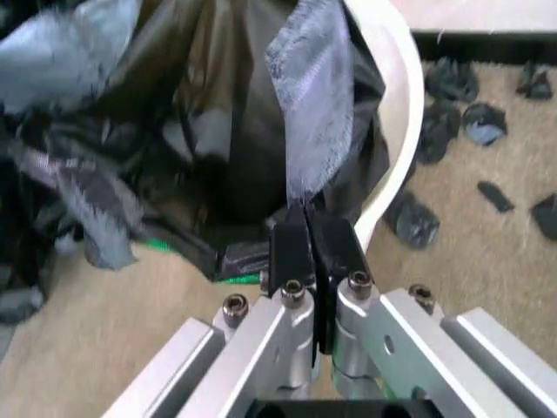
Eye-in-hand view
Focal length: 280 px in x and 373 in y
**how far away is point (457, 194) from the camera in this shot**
About 0.473 metres.

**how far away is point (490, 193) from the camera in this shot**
About 0.459 metres.

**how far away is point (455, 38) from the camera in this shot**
About 0.507 metres.

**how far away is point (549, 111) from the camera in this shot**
About 0.470 metres.

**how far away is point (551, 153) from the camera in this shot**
About 0.451 metres.

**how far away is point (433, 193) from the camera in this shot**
About 0.484 metres.

